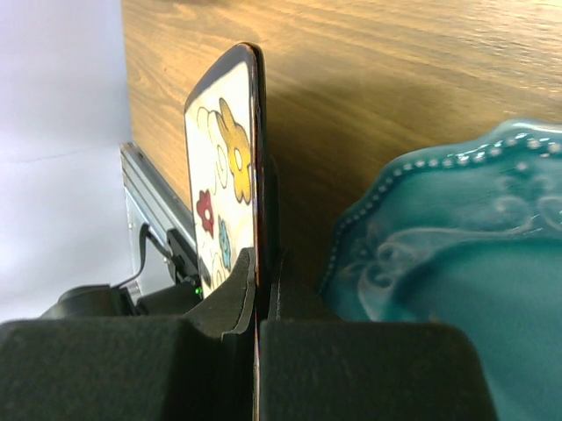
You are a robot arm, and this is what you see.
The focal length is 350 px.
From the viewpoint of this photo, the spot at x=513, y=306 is 4.3 inches away.
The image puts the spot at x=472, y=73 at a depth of 4.3 inches.
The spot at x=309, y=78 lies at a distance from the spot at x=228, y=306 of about 4.9 inches.
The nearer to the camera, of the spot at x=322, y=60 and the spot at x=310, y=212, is the spot at x=322, y=60.
